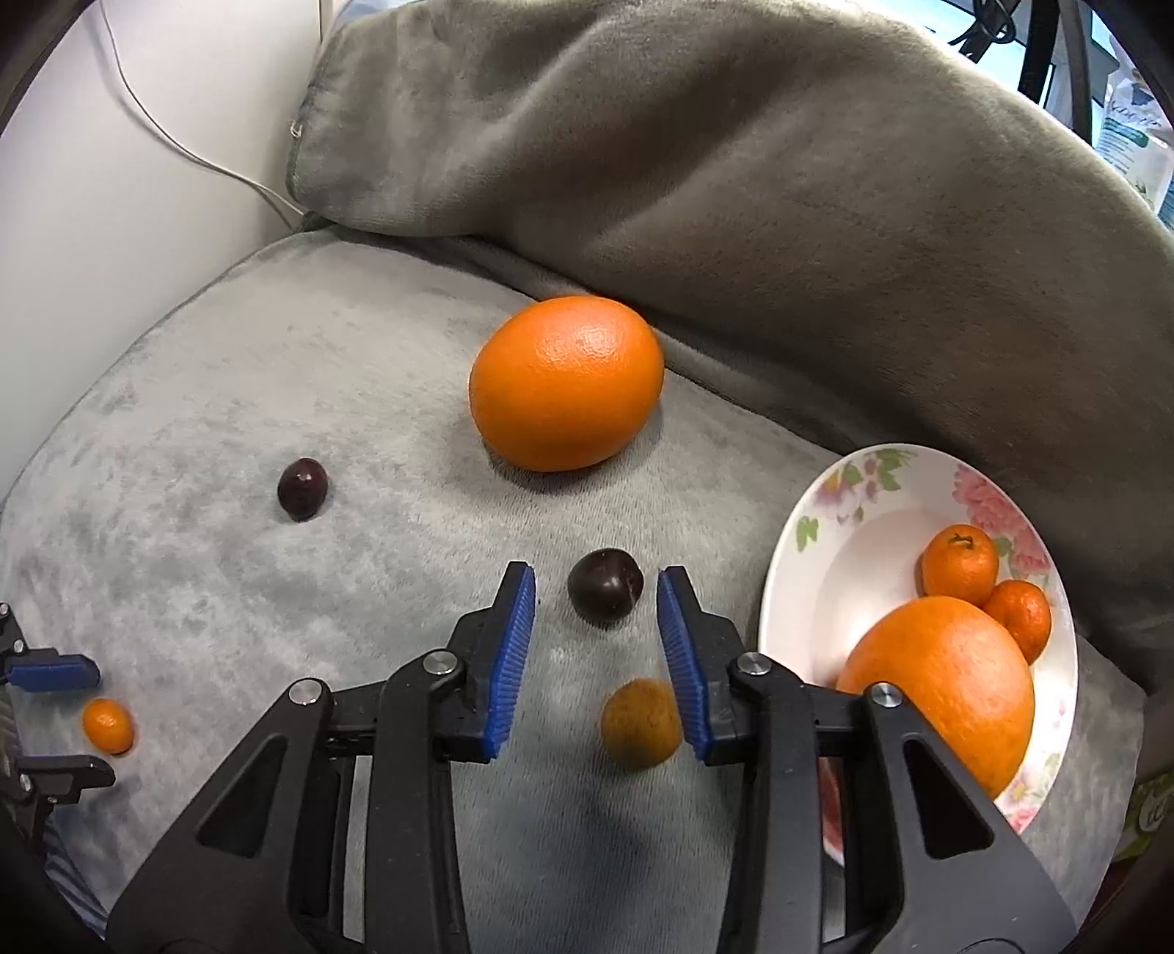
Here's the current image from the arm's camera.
Starting at the floral plate at (843, 529) in the picture, would you move down or up to reach the brown kiwi-like fruit at (640, 723)?
(A) down
(B) up

A

To get to the floral plate at (843, 529), must the brown kiwi-like fruit at (640, 723) move right or left in the picture?
(A) right
(B) left

A

State whether the dark plum lies to the right or left of the floral plate at (843, 529) as seen in the image.
(A) left
(B) right

A

Based on the image, is the dark plum more than 1 cm across?
(A) No
(B) Yes

B

